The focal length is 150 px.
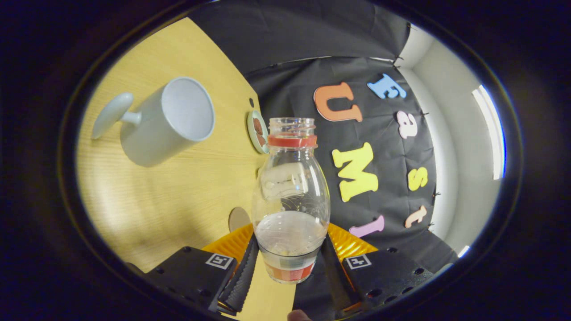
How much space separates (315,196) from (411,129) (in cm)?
124.2

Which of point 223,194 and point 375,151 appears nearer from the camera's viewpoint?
point 223,194

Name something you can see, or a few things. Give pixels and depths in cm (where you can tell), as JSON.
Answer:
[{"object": "small round tan disc", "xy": [238, 218], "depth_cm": 34.6}, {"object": "white cup", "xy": [167, 121]}, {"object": "clear plastic bottle", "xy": [291, 195]}, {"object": "wooden table", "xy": [178, 200], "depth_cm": 19.1}, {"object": "white wall", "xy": [460, 147]}, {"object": "small round coaster", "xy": [258, 130]}]

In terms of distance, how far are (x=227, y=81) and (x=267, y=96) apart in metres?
0.346

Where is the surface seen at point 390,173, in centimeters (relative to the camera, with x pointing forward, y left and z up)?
(82.2, -68.2, -5.5)

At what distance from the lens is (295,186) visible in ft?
0.298

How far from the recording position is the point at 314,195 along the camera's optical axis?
93 mm

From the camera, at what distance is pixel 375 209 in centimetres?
82.3

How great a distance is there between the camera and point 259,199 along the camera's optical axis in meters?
0.097

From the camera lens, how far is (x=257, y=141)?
0.595m

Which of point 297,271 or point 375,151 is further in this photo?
point 375,151

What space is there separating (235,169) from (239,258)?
37.7 cm

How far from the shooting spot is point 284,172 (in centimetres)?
9.1

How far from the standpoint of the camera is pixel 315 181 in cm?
9.4

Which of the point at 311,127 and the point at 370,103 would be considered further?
the point at 370,103

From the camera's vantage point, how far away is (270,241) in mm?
96

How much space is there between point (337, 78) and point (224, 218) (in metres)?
1.089

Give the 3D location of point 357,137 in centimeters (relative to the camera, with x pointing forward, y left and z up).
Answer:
(81.1, -41.3, 20.1)
